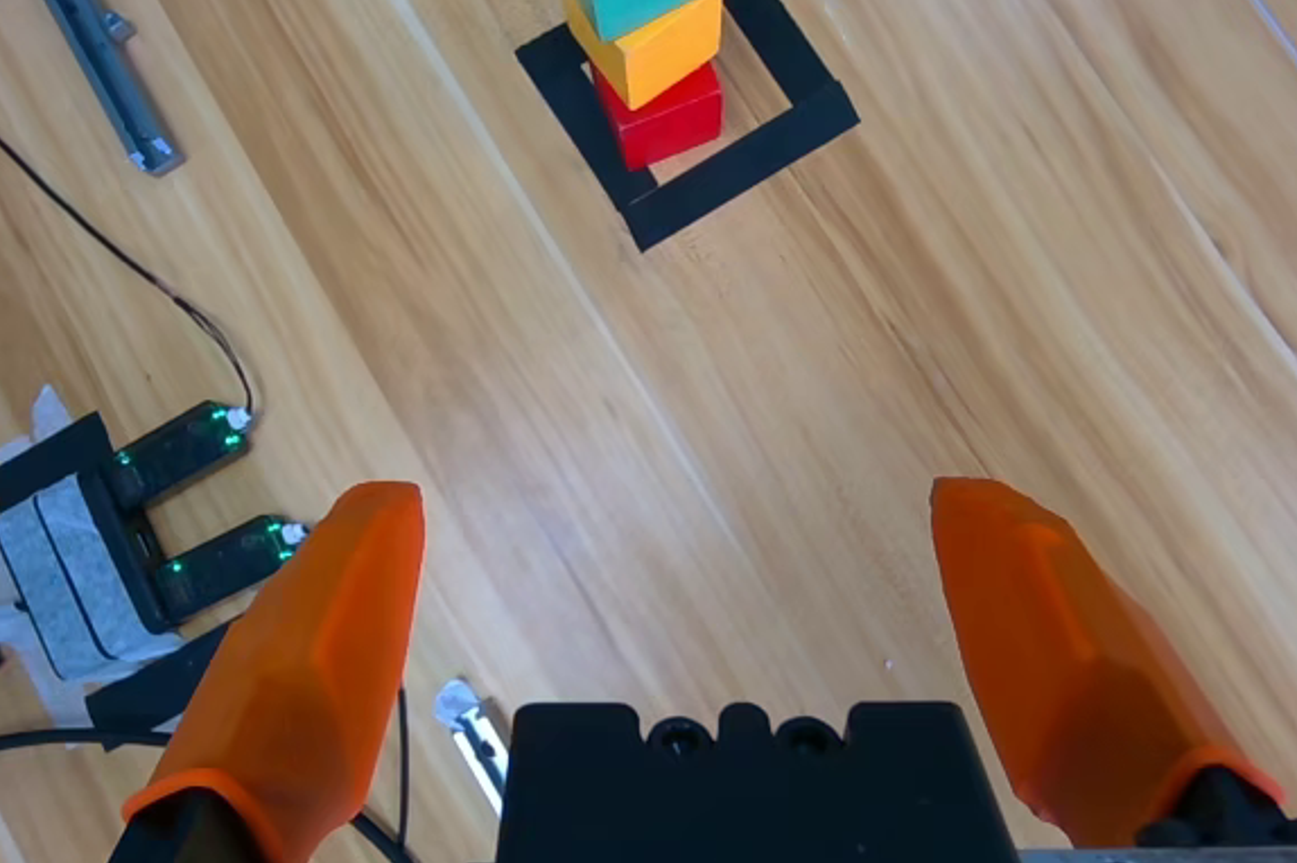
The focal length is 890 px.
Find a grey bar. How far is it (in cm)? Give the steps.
Position in the image: (77, 25)
Edges: (69, 42), (116, 16)
Apparent span = √((116 - 69)² + (42 - 16)²) = 54 px
Actual span ≈ 2.2 cm
Depth = focal length × actual span / apparent span = 890 × 2.2 / 54 = 36.3 cm
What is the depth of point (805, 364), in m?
0.348
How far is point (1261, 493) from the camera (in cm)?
33.2
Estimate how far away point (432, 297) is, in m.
0.361
